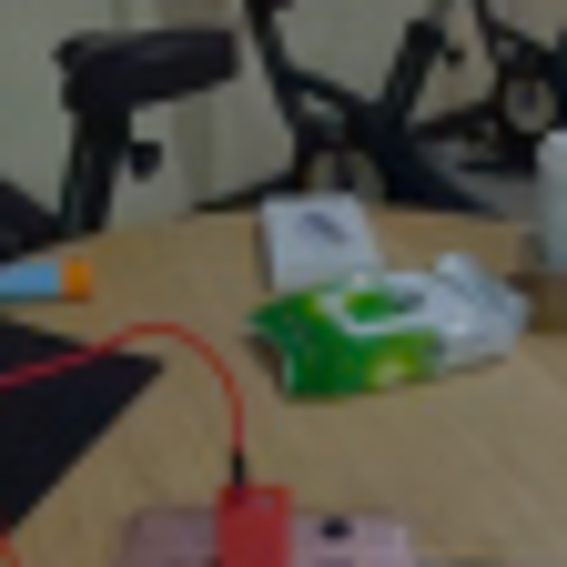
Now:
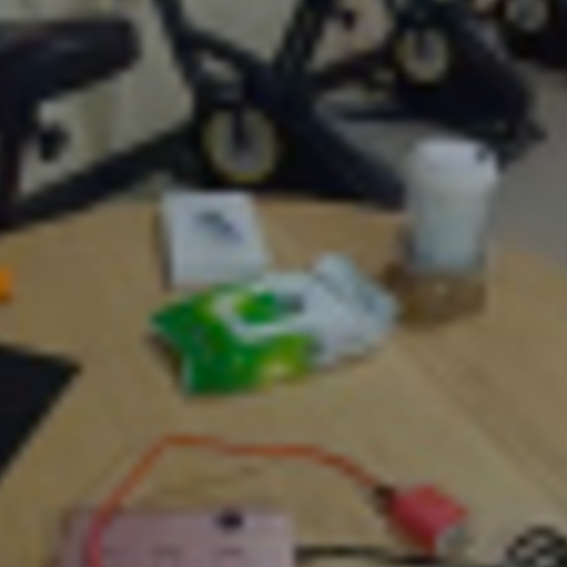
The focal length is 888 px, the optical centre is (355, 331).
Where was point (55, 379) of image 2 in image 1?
[135, 378]
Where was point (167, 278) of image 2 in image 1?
[266, 280]
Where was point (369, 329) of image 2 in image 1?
[497, 330]
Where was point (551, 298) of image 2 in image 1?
out of view
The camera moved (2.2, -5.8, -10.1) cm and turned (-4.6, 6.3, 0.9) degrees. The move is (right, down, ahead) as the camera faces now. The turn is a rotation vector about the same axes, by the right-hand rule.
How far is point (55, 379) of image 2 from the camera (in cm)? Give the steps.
Same point in image 1: (135, 378)
Lens distortion: too large to triangulate
Depth by eye ≈ 75.8 cm
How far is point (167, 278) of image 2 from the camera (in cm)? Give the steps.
Same point in image 1: (266, 280)
Lens distortion: small
With the camera's turn undone = (266, 280) rotated by (4.6, -6.3, -0.9) degrees = (163, 209)
Disparity in y = 209 − 278 = -69 px
Pixels from centre = 209 − 331 = -122 px
Depth = (focal length × move down − pixels from centre × move ahead) ÷ disparity = (888 × (-5.8) − (-122) × (-10.1)) ÷ (-69) = (-5150.4 − 1232.2) ÷ (-69) = -6382.6 ÷ (-69) = 92.5 cm
